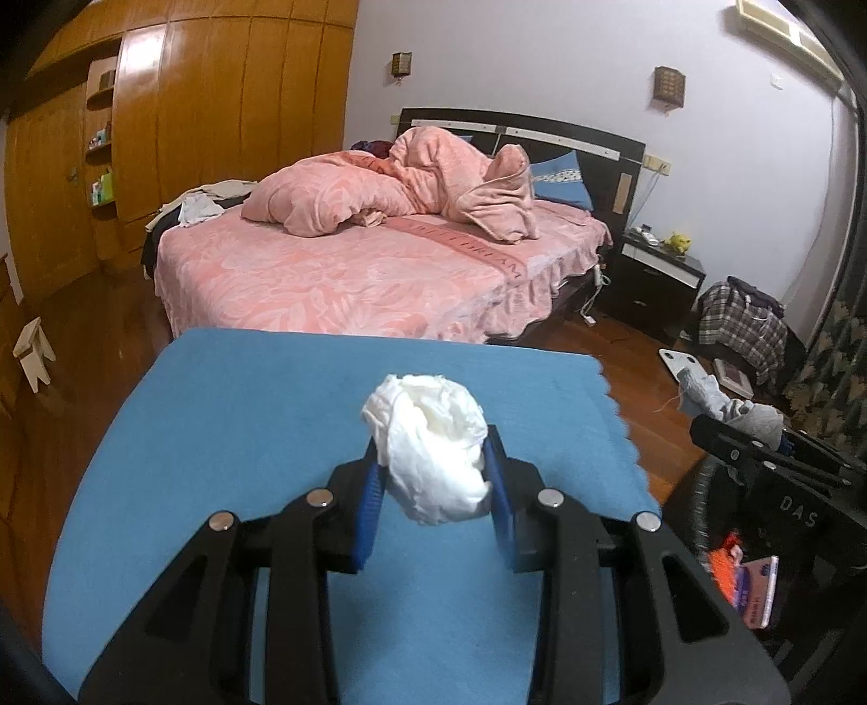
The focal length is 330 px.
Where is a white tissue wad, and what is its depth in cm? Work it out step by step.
Location: (428, 429)
Edge pixels: (380, 464), (487, 427)
Apparent size = √((487 - 380)² + (464 - 427)²) = 113 px
True size ≈ 3.4 cm
Depth = focal length × true size / apparent size = 330 × 3.4 / 113 = 9.9 cm
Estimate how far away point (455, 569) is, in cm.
20.6
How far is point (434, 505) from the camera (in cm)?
8.8
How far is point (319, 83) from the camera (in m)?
2.280
